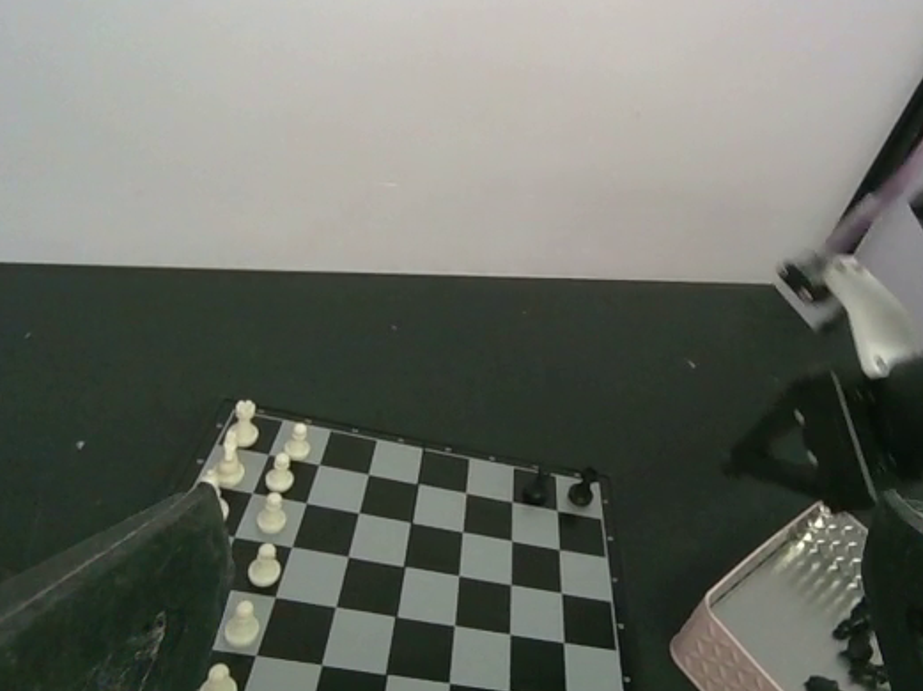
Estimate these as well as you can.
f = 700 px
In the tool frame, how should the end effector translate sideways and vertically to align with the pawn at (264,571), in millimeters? 152 millimeters left; 218 millimeters down.
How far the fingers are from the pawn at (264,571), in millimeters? Approx. 328 millimeters.
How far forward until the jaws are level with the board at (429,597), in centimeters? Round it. Approx. 20 centimeters.
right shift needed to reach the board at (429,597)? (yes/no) No.
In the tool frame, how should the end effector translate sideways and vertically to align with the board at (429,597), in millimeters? 68 millimeters left; 248 millimeters down.
